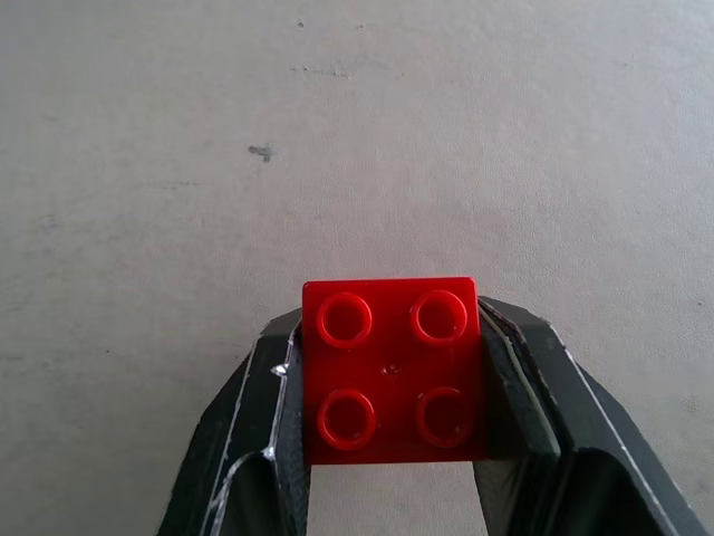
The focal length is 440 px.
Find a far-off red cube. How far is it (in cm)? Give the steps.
Location: (393, 345)
Edge pixels: (389, 279), (395, 461)
Span in pixels = √((395 − 389)² + (461 − 279)²) = 182 px
Physical span ≈ 3.1 cm
Distance from the camera = focal length × physical span / span in pixels = 440 × 3.1 / 182 = 7.5 cm
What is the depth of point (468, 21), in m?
0.160
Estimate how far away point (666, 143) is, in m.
0.144
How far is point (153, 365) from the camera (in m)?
0.121
